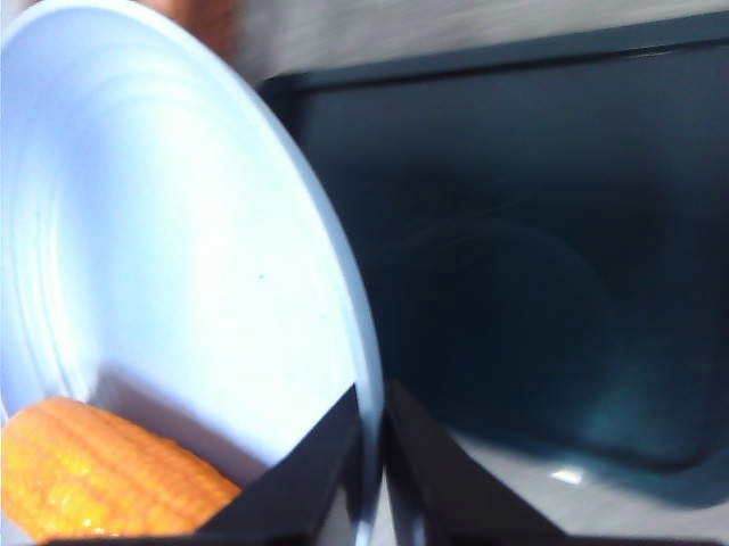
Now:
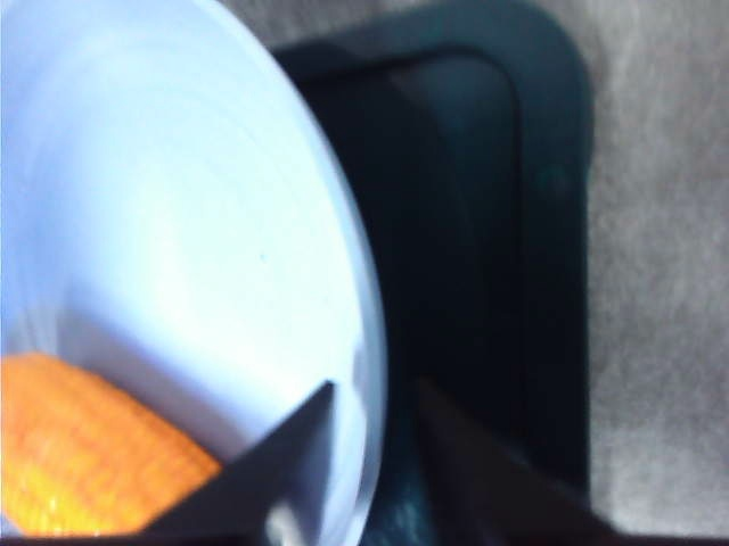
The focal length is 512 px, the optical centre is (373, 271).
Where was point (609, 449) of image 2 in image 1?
out of view
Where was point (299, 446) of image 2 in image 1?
on the gripper
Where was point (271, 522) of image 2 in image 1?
on the gripper
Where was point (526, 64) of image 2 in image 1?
out of view
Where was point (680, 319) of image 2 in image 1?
out of view
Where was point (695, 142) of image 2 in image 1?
out of view
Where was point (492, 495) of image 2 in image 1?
on the gripper
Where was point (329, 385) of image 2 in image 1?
on the gripper
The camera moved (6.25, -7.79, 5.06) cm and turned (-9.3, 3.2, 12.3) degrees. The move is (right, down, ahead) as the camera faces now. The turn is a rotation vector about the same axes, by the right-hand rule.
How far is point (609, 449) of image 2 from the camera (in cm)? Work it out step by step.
Match in image 1: out of view, so can't triangulate
Depth by eye ≈ 10.8 cm
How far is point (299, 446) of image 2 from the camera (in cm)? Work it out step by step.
Match in image 1: it moves with the camera, so can't triangulate
Depth by eye ≈ 8.8 cm
